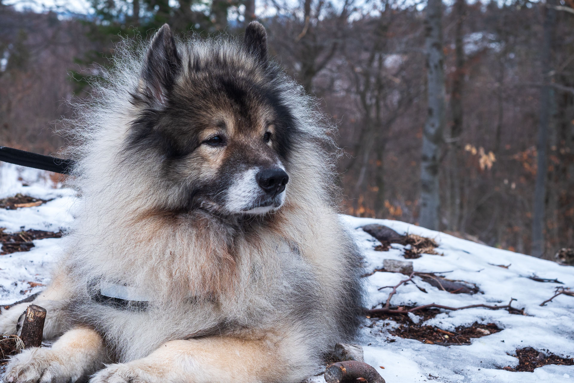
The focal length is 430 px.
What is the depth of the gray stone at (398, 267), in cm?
408.2
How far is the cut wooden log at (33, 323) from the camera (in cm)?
207.4
